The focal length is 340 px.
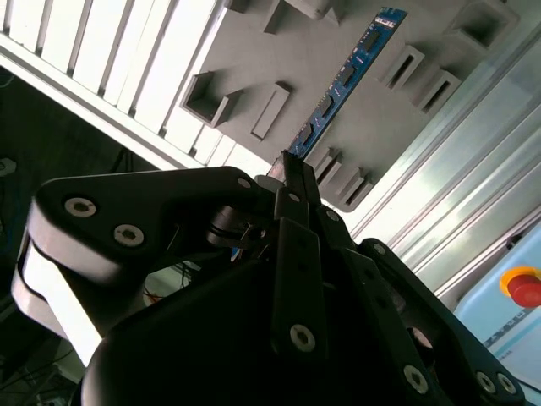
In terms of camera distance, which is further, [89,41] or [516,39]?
[89,41]

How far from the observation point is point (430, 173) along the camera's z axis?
0.324m

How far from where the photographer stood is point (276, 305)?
0.228 feet

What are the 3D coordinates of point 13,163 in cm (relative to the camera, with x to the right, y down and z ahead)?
(-112.6, -16.5, 145.8)

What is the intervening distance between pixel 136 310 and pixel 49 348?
227.5 cm

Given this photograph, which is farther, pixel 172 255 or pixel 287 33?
pixel 287 33

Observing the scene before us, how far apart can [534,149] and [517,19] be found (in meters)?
0.123

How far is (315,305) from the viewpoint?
2.95 inches

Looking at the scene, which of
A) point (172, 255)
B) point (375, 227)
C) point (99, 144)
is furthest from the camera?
point (99, 144)

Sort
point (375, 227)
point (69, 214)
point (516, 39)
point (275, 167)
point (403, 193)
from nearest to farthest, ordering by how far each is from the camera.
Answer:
point (69, 214) < point (275, 167) < point (516, 39) < point (403, 193) < point (375, 227)

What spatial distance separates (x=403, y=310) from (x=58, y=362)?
7.657 ft

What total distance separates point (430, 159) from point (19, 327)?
6.478 ft

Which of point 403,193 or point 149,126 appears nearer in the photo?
point 403,193

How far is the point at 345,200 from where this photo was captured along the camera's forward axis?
325mm

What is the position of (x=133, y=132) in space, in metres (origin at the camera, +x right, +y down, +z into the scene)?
(-0.153, -0.078, 0.376)

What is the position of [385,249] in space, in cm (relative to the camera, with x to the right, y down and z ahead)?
(4.4, 1.8, 12.5)

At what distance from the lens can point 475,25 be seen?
253 millimetres

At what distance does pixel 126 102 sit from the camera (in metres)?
0.362

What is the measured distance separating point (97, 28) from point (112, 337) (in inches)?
14.59

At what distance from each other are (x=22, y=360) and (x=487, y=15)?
2241mm

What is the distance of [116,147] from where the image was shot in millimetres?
1304

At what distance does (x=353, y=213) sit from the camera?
359mm

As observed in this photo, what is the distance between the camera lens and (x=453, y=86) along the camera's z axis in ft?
0.867
